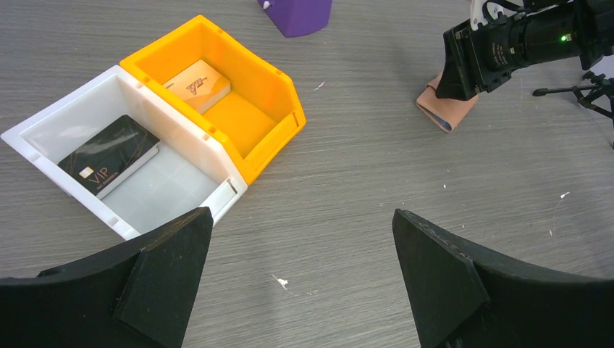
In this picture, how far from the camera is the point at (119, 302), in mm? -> 76 mm
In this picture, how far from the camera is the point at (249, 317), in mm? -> 326 mm
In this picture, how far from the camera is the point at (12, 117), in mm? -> 347 mm
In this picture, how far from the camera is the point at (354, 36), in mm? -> 550 mm
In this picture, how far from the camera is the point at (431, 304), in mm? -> 104 mm
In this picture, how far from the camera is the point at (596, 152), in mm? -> 588 mm
